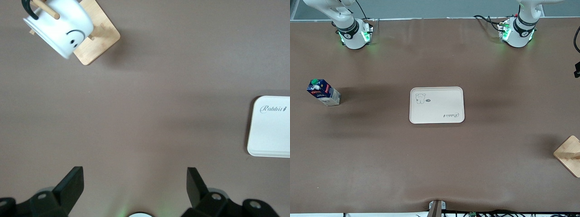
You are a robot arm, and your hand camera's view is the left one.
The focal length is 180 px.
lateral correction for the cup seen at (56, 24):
left
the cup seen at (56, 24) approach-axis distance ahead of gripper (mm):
153
